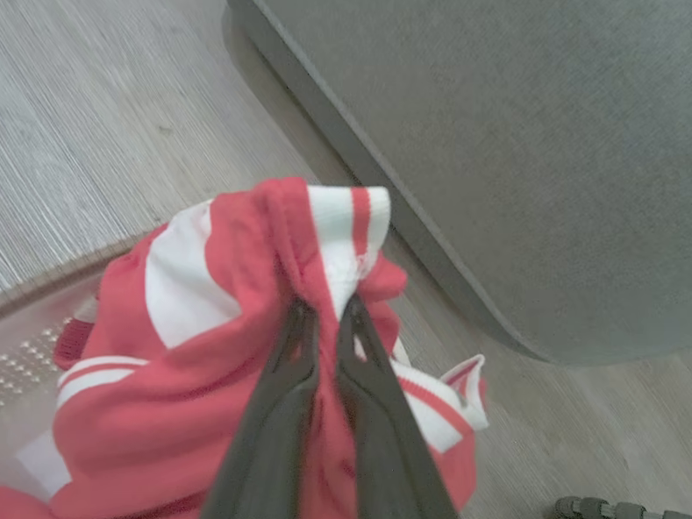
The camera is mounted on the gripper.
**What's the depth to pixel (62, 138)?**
Roughly 37.7 cm from the viewpoint.

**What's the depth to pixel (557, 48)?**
Roughly 23.1 cm from the viewpoint.

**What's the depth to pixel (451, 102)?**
Roughly 28.5 cm from the viewpoint.

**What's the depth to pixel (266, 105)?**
Roughly 47.2 cm from the viewpoint.

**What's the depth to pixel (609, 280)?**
Roughly 28.1 cm from the viewpoint.

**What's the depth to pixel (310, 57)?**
Roughly 35.2 cm from the viewpoint.

